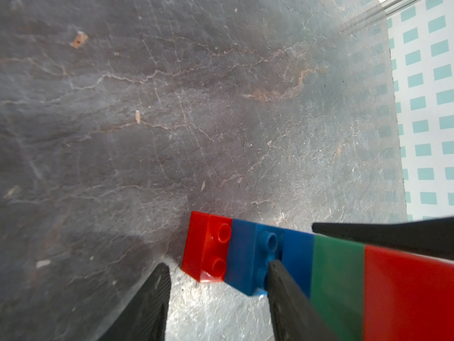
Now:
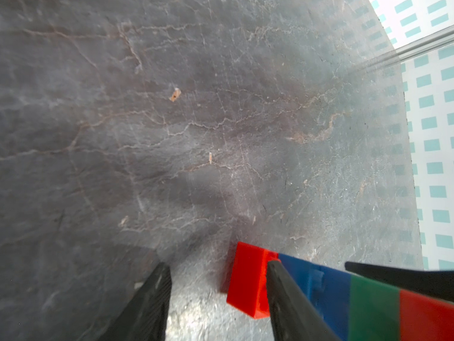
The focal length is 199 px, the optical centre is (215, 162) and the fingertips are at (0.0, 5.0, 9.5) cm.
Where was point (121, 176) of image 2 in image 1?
[3, 139]
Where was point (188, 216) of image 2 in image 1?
[110, 183]
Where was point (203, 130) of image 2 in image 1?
[125, 84]
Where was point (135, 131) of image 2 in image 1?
[19, 83]
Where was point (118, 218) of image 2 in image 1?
[2, 189]
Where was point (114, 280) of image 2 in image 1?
[4, 260]
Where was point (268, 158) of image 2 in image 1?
[219, 117]
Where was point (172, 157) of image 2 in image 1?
[81, 115]
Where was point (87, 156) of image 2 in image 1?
out of view
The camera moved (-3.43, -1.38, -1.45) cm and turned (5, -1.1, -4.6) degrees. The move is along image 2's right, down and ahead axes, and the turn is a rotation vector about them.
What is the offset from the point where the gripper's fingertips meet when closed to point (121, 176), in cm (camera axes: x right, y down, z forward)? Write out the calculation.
Match in image 1: (3, 139)
Lens distortion: small
Corrected for the turn = (3, 139) rotated by (-5, 1.1, 4.6) degrees = (15, 140)
Shift in x = 15 - 121 = -106 px
Pixels from centre = 15 - 215 = -200 px
Depth = (focal length * move right - pixels from centre * move ahead) / shift = (199 * (-3.43) - (-200) * (-1.45)) / (-106) = (-682.57 - 290) / (-106) = -972.57 / (-106) = 9.2 cm
Right of the camera = (x - centre x) * depth / focal length = (121 - 215) * 9.2 / 199 = -4.3 cm
Down from the camera = (y - centre y) * depth / focal length = (176 - 162) * 9.2 / 199 = 0.6 cm
From the fingertips = (right, down, depth) - fingertips = (-4.3, 0.6, 9.2) - (0.0, 5.0, 9.5) = (-4.3, -4.4, -0.3) cm
Is that point where the fingertips would close? no
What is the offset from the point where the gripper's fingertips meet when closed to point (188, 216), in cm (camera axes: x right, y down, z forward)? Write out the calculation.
Match in image 1: (110, 183)
Lens distortion: small
Corrected for the turn = (110, 183) rotated by (-5, 1.1, 4.6) degrees = (112, 192)
Shift in x = 112 - 188 = -76 px
Pixels from centre = 112 - 215 = -103 px
Depth = (focal length * move right - pixels from centre * move ahead) / shift = (199 * (-3.43) - (-103) * (-1.45)) / (-76) = (-682.57 - 149.35) / (-76) = -831.92 / (-76) = 10.9 cm
Right of the camera: about -1.5 cm
Down from the camera: about 2.8 cm
From the fingertips = (right, down, depth) - fingertips = (-1.5, 2.8, 10.9) - (0.0, 5.0, 9.5) = (-1.5, -2.2, 1.4) cm
Is that point where the fingertips would close? no
